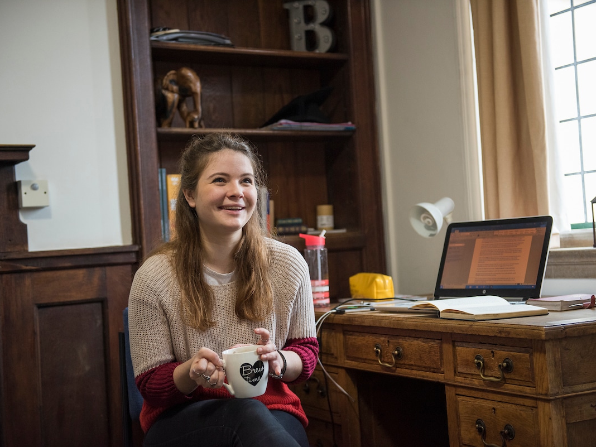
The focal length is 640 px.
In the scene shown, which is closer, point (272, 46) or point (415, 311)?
point (415, 311)

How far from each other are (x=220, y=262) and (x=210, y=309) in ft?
0.46

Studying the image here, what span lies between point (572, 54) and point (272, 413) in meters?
1.65

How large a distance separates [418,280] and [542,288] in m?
0.71

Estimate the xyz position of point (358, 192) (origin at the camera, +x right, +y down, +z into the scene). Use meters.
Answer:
(0.28, -0.14, 2.92)

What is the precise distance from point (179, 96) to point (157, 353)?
1400 millimetres

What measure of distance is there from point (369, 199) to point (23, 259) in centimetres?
147

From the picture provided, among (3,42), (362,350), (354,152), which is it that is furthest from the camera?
(354,152)

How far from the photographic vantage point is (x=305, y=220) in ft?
10.1

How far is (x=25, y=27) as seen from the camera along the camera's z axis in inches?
96.3

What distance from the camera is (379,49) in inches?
117

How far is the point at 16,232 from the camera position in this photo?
2379mm

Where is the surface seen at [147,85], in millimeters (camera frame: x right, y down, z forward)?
(-601, -553, 2573)

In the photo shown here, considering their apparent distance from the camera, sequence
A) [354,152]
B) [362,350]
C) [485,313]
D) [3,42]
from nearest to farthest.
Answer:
[485,313] < [362,350] < [3,42] < [354,152]

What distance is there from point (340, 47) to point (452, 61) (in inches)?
25.8

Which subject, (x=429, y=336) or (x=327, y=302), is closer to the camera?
(x=429, y=336)

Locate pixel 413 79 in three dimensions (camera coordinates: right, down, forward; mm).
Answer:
(499, -621, 2760)

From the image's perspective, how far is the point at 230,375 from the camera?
4.39 feet

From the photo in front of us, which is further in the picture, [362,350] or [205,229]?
[362,350]

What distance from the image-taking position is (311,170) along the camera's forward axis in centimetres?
310

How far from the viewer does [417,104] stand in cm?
275

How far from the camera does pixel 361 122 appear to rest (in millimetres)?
2936

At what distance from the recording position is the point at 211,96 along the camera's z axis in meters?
2.91
